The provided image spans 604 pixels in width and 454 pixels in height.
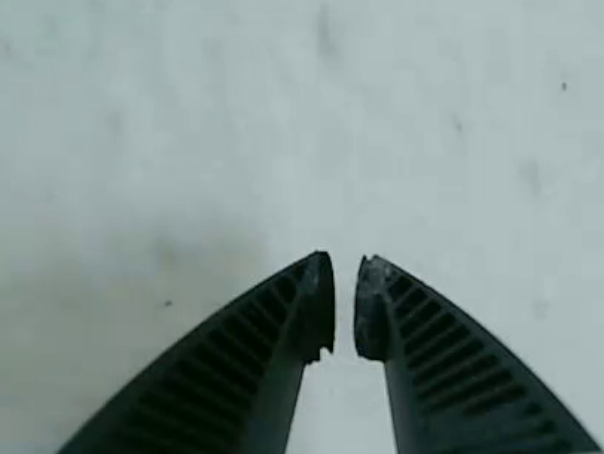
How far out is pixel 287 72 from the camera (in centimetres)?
15.7

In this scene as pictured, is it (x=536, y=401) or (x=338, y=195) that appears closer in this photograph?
(x=536, y=401)

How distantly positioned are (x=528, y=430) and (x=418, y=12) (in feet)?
0.37

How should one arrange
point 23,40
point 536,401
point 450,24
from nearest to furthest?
1. point 536,401
2. point 23,40
3. point 450,24

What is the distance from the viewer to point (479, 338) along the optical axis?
0.10 meters

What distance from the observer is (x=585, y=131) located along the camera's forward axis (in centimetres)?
17.9

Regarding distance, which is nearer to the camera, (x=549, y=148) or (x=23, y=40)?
(x=23, y=40)

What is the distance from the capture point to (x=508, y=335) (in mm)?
168

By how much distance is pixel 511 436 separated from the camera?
0.09 m

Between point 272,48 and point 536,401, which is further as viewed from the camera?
point 272,48

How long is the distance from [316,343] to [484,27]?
0.324 ft

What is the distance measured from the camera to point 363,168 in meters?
0.16

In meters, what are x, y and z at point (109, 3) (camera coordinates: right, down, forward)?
(-0.041, -0.048, 0.147)

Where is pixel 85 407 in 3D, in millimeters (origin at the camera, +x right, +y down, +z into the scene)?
(-43, 35, 141)

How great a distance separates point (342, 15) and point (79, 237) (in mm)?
79

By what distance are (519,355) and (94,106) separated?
0.12m

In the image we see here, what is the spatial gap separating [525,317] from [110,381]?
99 millimetres

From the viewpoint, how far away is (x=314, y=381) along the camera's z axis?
154 millimetres

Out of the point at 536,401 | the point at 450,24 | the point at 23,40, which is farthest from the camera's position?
the point at 450,24

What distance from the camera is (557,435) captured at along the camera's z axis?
8.5 cm

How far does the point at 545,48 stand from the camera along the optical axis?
0.18 m

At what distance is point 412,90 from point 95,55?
74 millimetres

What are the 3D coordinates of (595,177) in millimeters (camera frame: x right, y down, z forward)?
(80, -13, 178)
